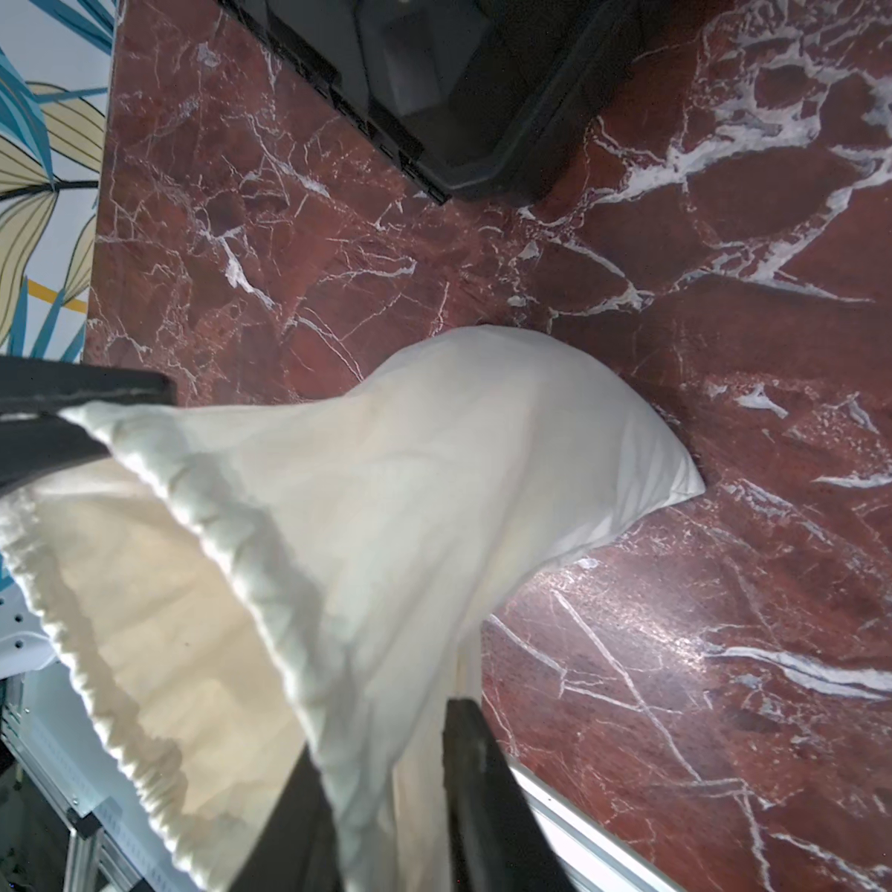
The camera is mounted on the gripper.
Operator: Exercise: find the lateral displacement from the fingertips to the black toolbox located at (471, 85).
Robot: 3 cm right
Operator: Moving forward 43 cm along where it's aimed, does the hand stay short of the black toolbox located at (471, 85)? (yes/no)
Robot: no
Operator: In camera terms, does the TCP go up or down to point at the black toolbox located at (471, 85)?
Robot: up
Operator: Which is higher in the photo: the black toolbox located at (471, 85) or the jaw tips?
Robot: the black toolbox located at (471, 85)
